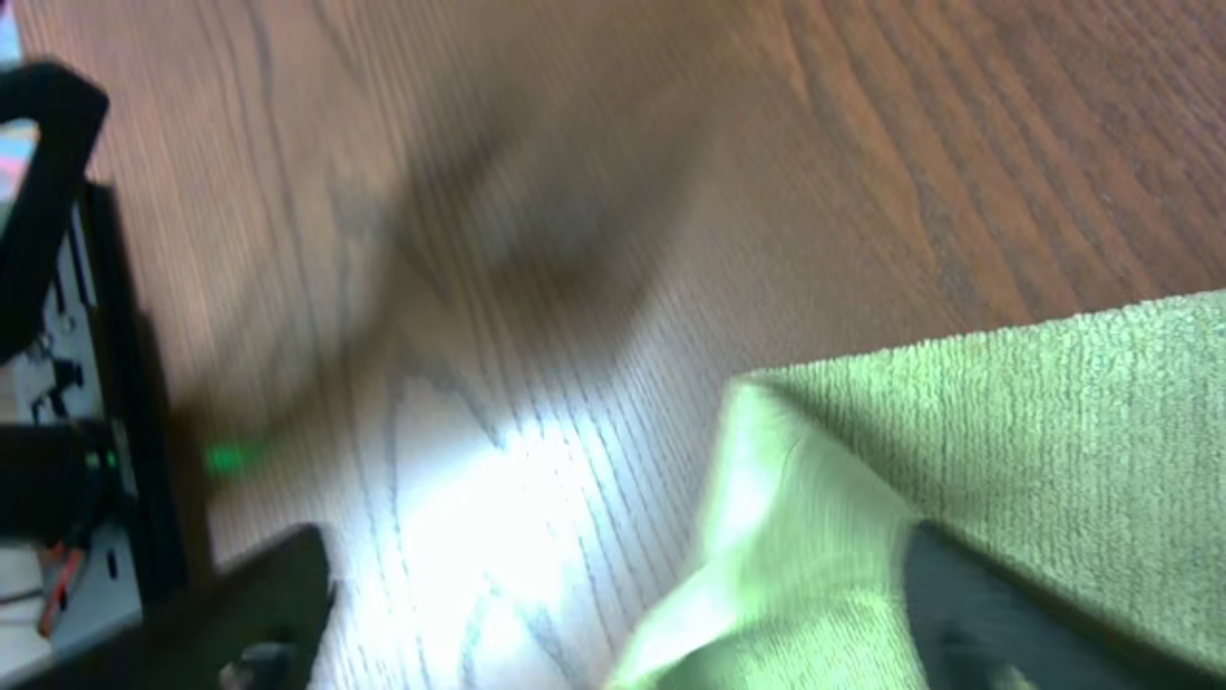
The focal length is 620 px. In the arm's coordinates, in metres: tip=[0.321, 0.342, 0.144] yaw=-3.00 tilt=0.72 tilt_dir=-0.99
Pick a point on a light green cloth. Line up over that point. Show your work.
Light green cloth: at (1031, 434)
Where the gripper would land: (740, 516)
Gap right in the picture: about 0.095 m
Gap up in the picture: about 0.028 m
Picture right, in the arm's axes = (cos(yaw), sin(yaw)) = (cos(-3.00), sin(-3.00)) = (-0.990, -0.141)
Picture up, in the arm's axes = (-sin(yaw), cos(yaw)) = (0.141, -0.990)
Move = gap right * picture right + gap up * picture up = 0.095 * (-0.990, -0.141) + 0.028 * (0.141, -0.990) = (-0.090, -0.041) m
Goal = tip + move = (0.321, 0.342) + (-0.090, -0.041) = (0.231, 0.301) m
Distance to move = sqrt((-0.090)^2 + (-0.041)^2) = 0.099 m
Already lined up (within 0.02 m)? 0.099 >= 0.02, so no
